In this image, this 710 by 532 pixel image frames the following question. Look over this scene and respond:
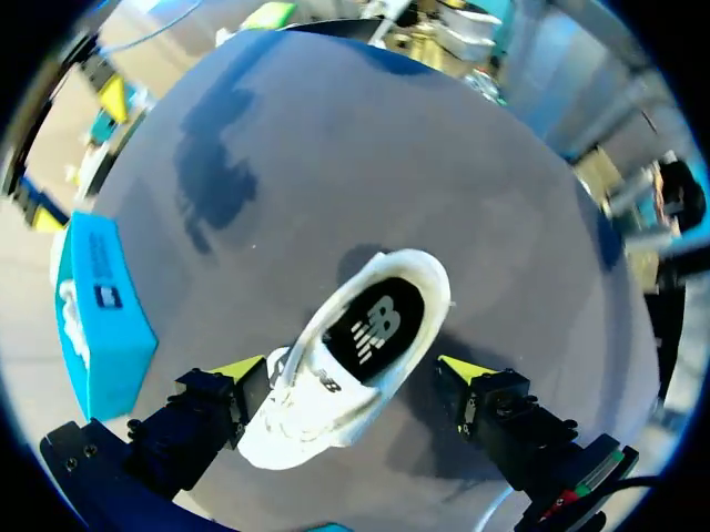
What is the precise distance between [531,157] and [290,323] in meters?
0.383

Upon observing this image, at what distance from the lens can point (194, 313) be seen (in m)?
0.266

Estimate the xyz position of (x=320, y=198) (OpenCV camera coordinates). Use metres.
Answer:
(-0.038, -0.083, 0.258)

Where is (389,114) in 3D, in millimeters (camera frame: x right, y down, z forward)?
(49, -209, 260)

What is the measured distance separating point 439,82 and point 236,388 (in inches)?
16.61

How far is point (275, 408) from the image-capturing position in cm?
14.8

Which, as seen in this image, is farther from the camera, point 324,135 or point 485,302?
point 324,135

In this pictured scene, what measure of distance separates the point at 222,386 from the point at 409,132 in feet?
1.013

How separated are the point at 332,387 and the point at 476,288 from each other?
0.583 feet

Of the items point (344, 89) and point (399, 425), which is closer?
point (399, 425)

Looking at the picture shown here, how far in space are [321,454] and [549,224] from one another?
0.407 metres

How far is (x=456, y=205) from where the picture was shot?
0.236 meters

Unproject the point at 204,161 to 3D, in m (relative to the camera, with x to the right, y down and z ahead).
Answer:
(-0.243, -0.180, 0.297)

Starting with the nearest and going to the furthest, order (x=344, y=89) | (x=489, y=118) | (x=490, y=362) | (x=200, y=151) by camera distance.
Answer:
(x=490, y=362), (x=489, y=118), (x=344, y=89), (x=200, y=151)

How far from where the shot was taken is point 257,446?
0.564 feet

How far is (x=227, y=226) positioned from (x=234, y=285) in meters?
0.079

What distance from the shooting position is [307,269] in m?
0.250

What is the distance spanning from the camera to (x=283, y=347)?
0.244m

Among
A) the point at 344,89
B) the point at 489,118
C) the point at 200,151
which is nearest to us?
the point at 489,118

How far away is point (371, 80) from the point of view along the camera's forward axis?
0.893ft

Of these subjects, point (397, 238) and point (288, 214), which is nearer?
point (397, 238)

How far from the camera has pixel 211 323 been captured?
26.1 cm

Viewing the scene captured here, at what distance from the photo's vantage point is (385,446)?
0.215 metres
